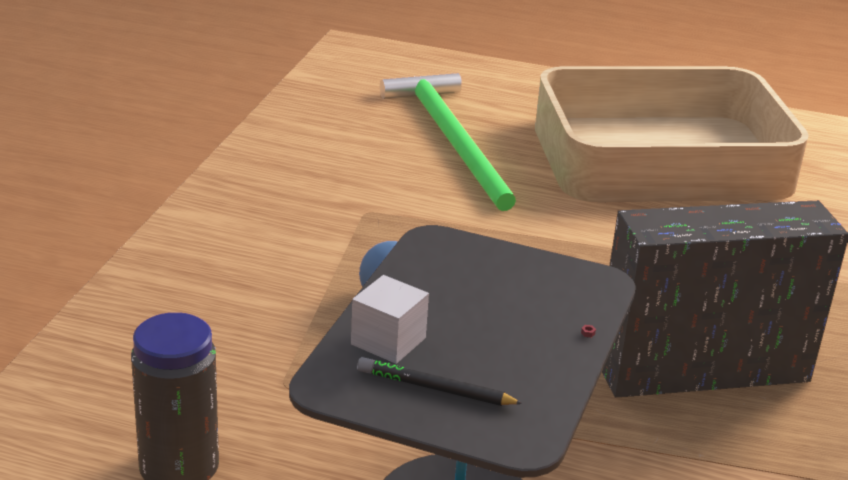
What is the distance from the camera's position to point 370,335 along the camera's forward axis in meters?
0.977

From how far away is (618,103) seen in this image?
177.6 cm

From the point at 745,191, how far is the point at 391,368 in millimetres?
791

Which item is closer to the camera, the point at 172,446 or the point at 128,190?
the point at 172,446

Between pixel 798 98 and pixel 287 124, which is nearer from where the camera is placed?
pixel 287 124

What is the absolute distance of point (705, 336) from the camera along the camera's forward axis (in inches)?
48.97

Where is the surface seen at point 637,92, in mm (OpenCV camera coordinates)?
(287, -198, 1771)

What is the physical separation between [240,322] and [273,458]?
211mm

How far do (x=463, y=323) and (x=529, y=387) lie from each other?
0.090m

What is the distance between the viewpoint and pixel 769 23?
405.8 centimetres

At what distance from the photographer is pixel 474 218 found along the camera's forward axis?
5.055ft

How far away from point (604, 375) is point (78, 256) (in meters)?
1.681

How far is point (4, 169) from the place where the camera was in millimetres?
3004

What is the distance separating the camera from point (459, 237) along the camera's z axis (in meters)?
1.134

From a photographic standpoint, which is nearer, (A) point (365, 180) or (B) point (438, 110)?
(A) point (365, 180)

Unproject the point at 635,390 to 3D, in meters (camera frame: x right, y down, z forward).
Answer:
(0.202, 0.144, 1.262)

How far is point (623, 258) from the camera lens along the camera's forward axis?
3.995 ft
